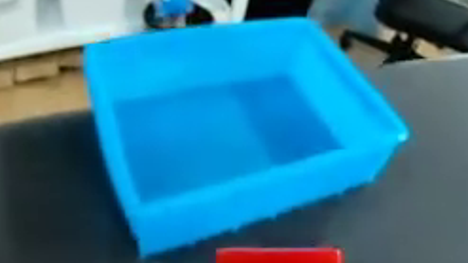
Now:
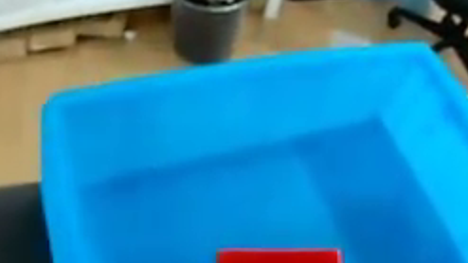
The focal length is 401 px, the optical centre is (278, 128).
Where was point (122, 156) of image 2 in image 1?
[125, 85]
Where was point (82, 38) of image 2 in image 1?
[64, 69]
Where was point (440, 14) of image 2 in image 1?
[389, 34]
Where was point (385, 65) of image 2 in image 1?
[283, 31]
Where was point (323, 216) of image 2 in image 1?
[249, 125]
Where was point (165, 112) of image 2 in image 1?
[151, 56]
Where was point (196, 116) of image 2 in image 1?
[168, 60]
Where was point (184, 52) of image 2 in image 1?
hidden
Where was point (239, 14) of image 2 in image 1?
hidden
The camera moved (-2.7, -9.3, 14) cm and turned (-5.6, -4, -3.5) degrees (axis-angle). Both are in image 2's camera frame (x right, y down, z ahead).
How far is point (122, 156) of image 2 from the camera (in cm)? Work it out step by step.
Same point in image 1: (125, 85)
Lens distortion: too large to triangulate
Depth by eye ≈ 20.1 cm
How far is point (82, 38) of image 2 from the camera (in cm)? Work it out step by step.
Same point in image 1: (64, 69)
Lens distortion: too large to triangulate
Depth by eye ≈ 125.5 cm
